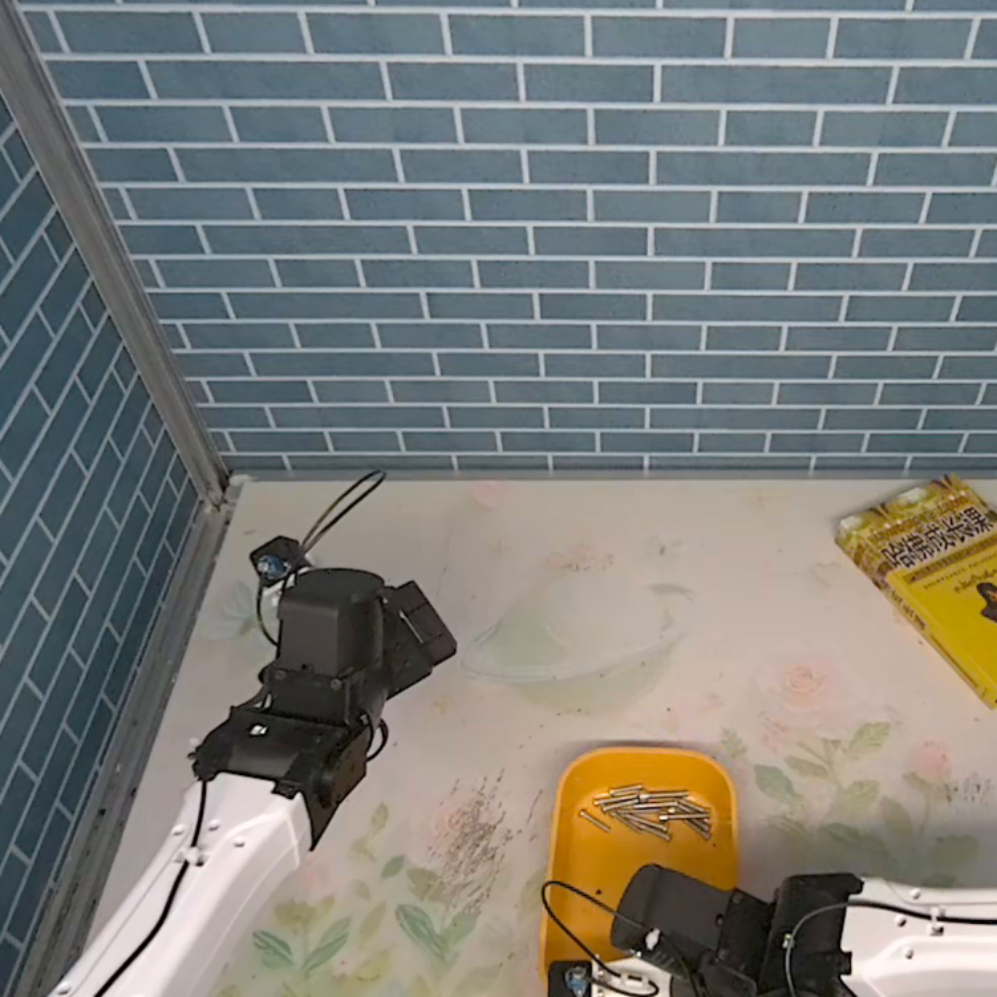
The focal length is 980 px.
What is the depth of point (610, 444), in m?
1.245
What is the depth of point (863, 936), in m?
0.558
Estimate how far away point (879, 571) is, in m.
1.103
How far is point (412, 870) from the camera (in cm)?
90.5
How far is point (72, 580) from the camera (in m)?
0.969
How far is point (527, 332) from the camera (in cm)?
110.6
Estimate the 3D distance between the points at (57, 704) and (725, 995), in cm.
70.3
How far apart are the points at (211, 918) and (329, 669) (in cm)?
16.7
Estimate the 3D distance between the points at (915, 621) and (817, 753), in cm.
19.8
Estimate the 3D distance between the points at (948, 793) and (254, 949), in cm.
66.4
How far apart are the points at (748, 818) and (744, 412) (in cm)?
50.0
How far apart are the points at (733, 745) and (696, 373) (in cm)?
44.1
